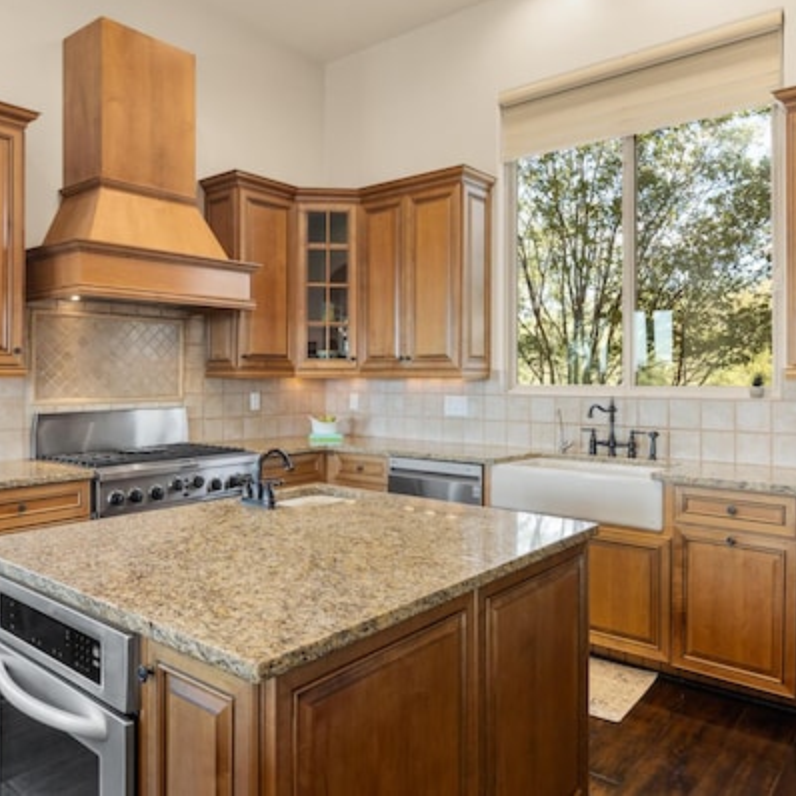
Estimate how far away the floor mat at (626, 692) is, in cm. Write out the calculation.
Opposite edges: (588, 676), (658, 676)
True size ≈ 29.9 cm
Apparent size = 658 − 588 = 70 px
Focal length ≈ 720 px
Distance from the camera = focal length × true size ÷ apparent size = 720 × 29.9 ÷ 70 = 307.5 cm
